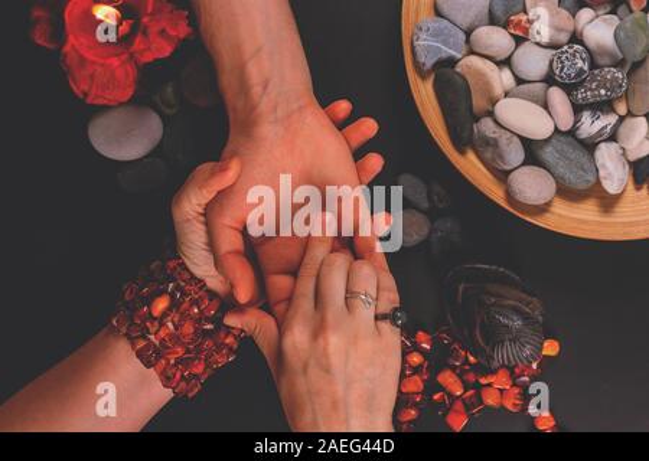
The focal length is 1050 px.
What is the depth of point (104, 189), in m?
0.730
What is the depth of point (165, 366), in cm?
69.4
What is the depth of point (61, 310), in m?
0.738
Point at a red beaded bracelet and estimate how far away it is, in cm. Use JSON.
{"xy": [176, 326], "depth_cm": 69.0}
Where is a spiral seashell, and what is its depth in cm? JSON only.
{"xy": [495, 316], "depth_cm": 69.4}
